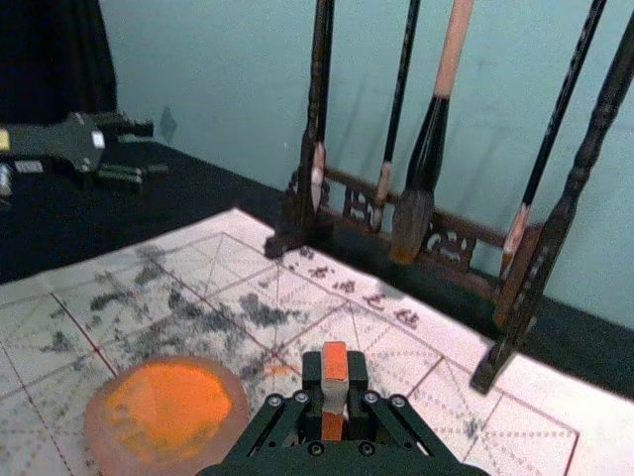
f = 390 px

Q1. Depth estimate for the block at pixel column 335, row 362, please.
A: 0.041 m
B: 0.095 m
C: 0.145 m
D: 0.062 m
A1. C

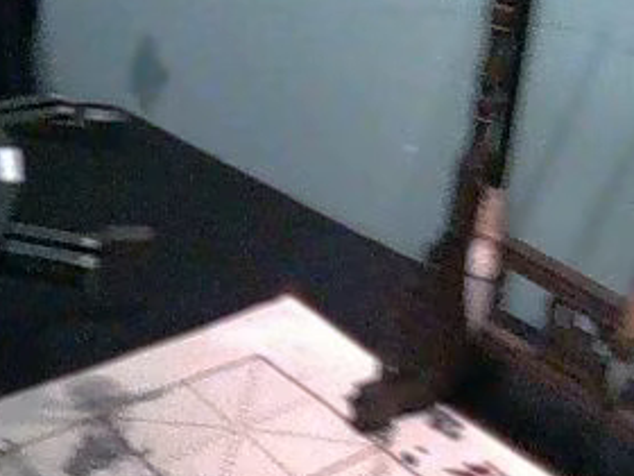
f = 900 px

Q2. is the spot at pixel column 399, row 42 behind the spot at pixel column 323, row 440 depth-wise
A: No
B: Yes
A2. B

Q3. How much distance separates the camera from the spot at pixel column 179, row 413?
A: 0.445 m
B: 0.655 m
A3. A

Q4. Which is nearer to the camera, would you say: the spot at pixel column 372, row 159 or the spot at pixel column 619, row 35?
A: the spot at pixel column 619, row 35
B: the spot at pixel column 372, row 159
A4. A

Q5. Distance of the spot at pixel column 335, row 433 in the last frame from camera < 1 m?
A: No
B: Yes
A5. B

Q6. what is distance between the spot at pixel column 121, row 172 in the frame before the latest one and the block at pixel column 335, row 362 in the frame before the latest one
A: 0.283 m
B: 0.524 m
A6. A

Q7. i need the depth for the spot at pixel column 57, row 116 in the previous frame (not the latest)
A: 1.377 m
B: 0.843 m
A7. B

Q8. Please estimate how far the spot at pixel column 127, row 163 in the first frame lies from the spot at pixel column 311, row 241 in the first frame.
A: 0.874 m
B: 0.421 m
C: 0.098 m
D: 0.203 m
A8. B

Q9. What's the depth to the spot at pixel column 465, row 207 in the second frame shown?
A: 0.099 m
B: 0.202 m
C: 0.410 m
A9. C

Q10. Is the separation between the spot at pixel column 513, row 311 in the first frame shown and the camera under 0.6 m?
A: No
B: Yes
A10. B

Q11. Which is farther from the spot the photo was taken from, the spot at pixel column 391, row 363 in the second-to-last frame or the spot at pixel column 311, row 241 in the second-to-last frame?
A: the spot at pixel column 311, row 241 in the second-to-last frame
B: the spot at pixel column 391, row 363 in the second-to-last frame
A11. A

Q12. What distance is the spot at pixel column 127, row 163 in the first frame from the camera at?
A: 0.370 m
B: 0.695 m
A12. B

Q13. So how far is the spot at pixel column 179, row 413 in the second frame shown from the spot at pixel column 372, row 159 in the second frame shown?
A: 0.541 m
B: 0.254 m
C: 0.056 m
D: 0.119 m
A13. B

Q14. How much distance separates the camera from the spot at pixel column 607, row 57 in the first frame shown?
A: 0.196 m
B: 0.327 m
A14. B

